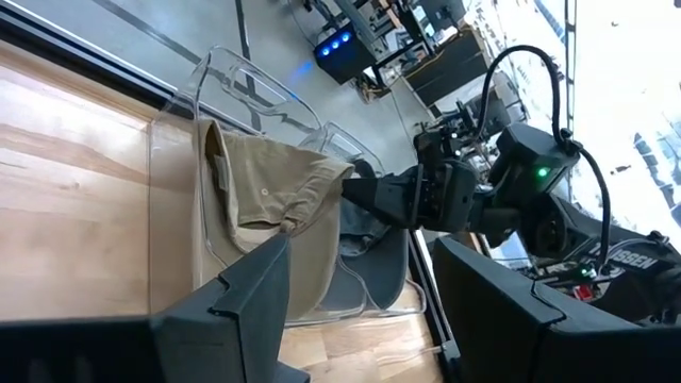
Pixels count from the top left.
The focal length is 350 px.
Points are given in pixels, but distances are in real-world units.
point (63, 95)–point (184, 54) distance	1.85 meters
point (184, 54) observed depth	1.89 meters
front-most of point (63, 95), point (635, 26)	Point (63, 95)
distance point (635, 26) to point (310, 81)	3.38 meters
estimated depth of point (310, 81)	3.30 meters
